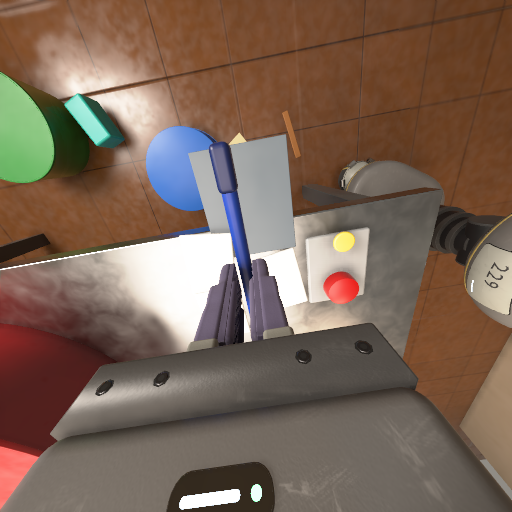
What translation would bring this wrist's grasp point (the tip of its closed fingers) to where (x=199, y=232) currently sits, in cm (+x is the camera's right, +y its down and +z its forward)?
(-11.6, -6.8, 26.1)

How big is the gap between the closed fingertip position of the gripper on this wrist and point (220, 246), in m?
0.268

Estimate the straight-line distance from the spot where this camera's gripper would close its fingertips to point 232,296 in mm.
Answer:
46

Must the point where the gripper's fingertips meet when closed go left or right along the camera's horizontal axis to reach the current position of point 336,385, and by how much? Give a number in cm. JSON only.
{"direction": "right", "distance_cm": 2.8}

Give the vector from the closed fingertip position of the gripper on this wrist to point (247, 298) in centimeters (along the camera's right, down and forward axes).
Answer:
(0.0, 1.9, 0.6)

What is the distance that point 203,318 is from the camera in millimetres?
93

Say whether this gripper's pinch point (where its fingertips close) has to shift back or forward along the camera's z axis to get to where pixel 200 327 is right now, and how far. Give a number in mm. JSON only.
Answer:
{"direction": "back", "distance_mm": 65}

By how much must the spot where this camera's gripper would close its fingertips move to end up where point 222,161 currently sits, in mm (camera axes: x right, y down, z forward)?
(-13, -73, -39)

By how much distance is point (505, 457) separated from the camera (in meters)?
1.922

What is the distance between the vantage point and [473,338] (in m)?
1.709

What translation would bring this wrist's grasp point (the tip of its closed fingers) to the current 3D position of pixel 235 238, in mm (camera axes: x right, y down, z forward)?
(-7, -29, -16)

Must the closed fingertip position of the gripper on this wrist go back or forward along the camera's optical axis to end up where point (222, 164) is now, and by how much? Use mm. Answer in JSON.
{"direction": "back", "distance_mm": 38}

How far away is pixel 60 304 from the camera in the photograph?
47.2 cm

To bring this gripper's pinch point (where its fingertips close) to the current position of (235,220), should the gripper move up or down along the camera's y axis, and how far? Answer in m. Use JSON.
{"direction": "up", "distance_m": 0.041}

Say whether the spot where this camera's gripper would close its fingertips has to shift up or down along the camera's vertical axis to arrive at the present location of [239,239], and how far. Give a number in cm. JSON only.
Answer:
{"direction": "up", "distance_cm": 2.8}

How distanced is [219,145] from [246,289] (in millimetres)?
103

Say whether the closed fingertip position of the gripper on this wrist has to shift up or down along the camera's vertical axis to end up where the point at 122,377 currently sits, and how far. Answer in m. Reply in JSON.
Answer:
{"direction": "down", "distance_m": 0.022}

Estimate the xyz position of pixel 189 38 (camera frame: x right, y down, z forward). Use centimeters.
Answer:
(-28.7, -94.0, 81.5)
